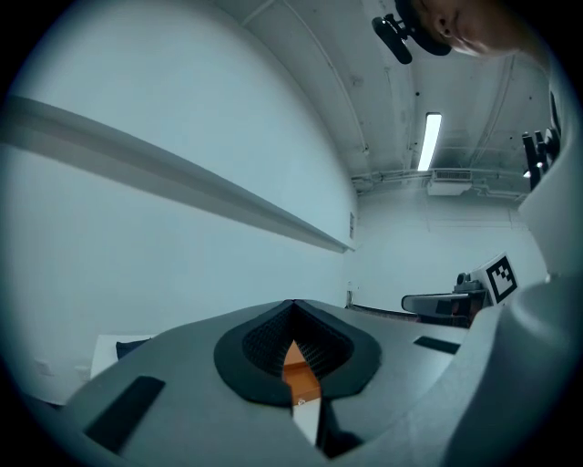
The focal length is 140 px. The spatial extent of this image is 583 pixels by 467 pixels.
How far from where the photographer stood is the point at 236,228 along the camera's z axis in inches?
33.66

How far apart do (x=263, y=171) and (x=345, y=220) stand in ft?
6.544

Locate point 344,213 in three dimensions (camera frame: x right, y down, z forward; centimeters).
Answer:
(93.6, -35.8, 237.3)

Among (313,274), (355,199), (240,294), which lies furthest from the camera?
(355,199)

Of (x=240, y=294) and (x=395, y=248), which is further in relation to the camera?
(x=395, y=248)

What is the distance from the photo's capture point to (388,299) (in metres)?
2.632

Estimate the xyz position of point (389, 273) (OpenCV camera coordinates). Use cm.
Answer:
(225.3, 92.1, 276.1)

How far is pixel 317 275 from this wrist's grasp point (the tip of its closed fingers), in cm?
183.5

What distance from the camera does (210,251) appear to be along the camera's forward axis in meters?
0.718

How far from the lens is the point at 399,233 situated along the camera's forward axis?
280.9 centimetres

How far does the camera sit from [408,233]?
2.691 metres

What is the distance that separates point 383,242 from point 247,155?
11.169ft

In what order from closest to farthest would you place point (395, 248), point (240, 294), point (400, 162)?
point (240, 294)
point (400, 162)
point (395, 248)

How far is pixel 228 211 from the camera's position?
80.1cm

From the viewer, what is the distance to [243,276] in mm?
905

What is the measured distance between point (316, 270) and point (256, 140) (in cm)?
160.5

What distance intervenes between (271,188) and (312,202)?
1.976ft

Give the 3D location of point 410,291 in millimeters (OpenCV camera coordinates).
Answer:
(2654, 1304, 2410)

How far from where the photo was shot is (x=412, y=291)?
93.98 inches

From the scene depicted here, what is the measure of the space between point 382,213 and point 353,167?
1444 mm

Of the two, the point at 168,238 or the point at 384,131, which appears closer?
the point at 168,238

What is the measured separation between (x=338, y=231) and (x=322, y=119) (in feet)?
5.572

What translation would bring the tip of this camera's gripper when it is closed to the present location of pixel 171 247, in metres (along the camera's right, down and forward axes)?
(-0.600, 0.015, 0.434)

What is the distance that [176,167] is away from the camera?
0.511 meters

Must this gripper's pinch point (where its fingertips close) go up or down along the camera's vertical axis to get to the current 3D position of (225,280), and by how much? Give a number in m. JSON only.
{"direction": "down", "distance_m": 0.241}

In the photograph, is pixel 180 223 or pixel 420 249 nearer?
pixel 180 223

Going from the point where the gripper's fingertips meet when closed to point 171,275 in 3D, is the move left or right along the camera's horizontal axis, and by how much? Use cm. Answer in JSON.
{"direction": "left", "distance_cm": 61.0}
